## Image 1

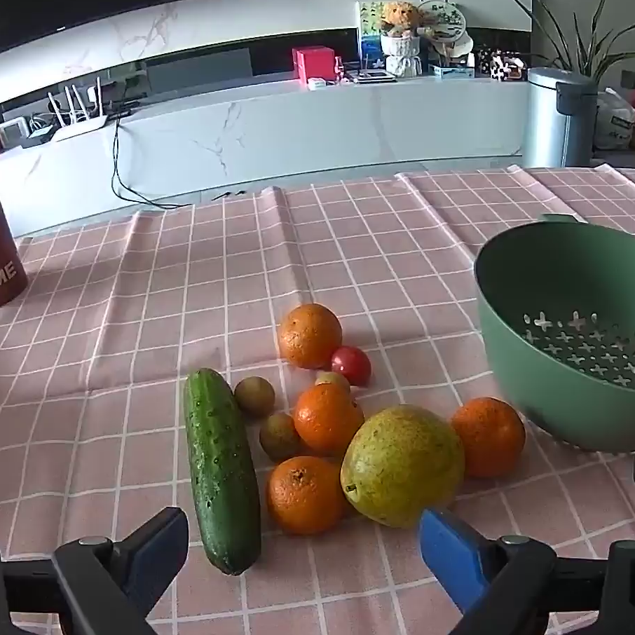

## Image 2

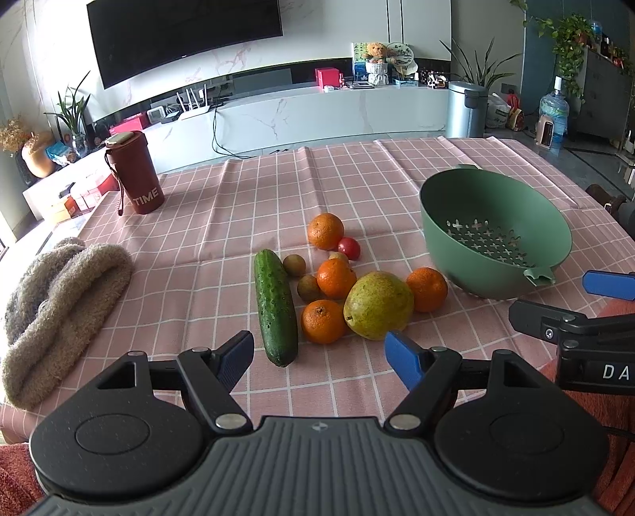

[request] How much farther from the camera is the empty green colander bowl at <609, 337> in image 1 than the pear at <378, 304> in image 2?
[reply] 13.1 centimetres.
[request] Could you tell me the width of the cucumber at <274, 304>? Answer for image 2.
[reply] 3.6 centimetres.
